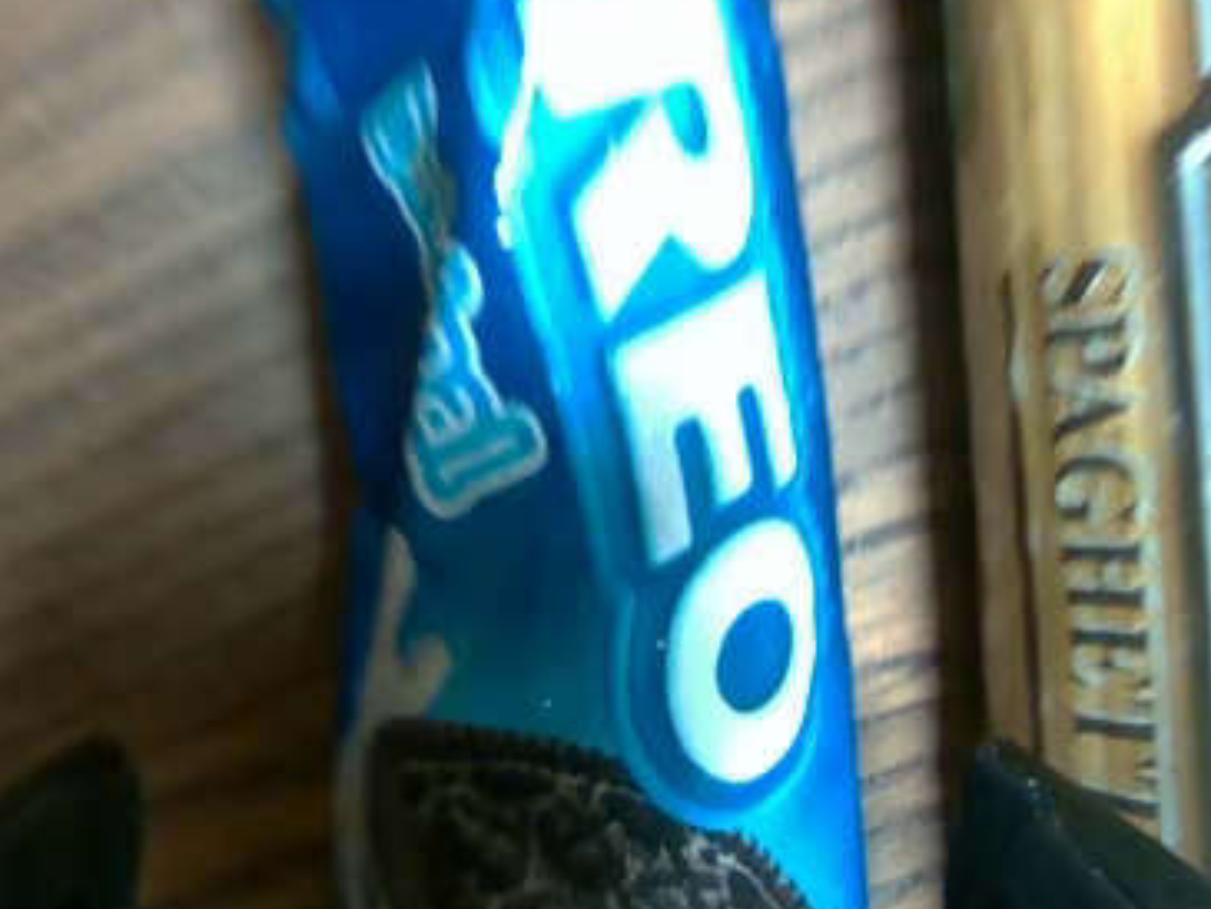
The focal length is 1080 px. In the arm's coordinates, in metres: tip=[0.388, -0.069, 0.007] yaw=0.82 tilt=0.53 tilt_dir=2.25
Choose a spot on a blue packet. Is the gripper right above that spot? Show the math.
Blue packet: at (602, 831)
Where the gripper would land: (517, 798)
Error right in the image: about 0.004 m
Error up in the image: about 0.005 m, after correcting for the viewing angle (in raw pixels, the point is below the landing spot)
Image right, in the arm's axes = (cos(yaw), sin(yaw)) = (cos(0.82), sin(0.82)) = (0.682, 0.731)
Image up, in the arm's axes = (-sin(yaw), cos(yaw)) = (-0.731, 0.682)
Move = error right * image right + error up * image up = 0.004 * (0.682, 0.731) + 0.005 * (-0.731, 0.682) = (-0.001, 0.006) m
Target = tip + move = (0.388, -0.069) + (-0.001, 0.006) = (0.387, -0.063) m
Length of the move = sqrt((-0.001)^2 + 0.006^2) = 0.006 m
Lined up (within 0.02 m)? 0.006 < 0.02, so yes
